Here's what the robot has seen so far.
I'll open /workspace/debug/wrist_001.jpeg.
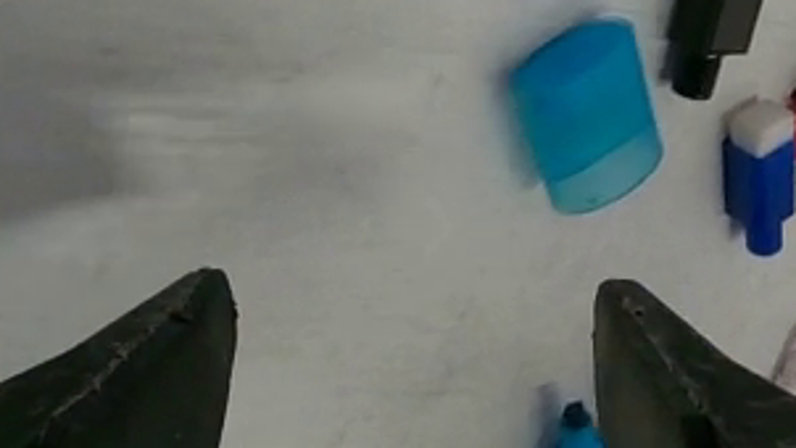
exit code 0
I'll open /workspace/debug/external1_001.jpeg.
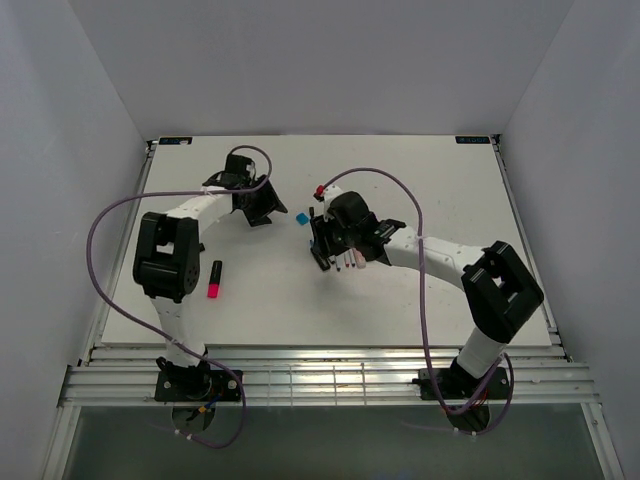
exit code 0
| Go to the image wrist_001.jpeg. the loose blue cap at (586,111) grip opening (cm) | 3 |
